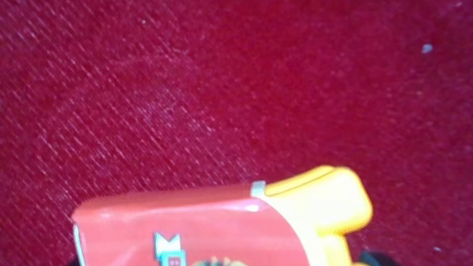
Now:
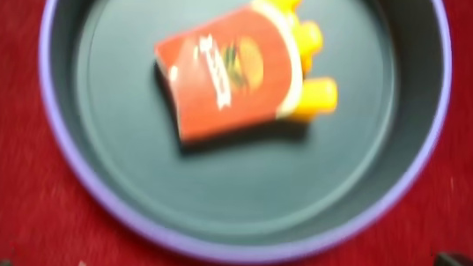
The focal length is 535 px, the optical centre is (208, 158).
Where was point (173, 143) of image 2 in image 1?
out of view
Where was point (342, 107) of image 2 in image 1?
out of view
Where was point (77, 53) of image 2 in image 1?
out of view
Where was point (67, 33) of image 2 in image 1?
out of view
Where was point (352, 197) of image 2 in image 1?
out of view
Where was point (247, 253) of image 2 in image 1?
out of view
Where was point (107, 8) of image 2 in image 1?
out of view
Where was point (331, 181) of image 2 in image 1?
out of view
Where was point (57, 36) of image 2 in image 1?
out of view
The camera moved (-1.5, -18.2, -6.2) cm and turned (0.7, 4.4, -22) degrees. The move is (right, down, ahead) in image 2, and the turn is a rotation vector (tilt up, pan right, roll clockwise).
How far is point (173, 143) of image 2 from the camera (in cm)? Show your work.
Same point in image 1: out of view, so can't triangulate
Estimated depth: about 22.2 cm
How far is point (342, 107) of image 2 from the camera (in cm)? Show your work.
Same point in image 1: out of view, so can't triangulate
Estimated depth: about 22.7 cm
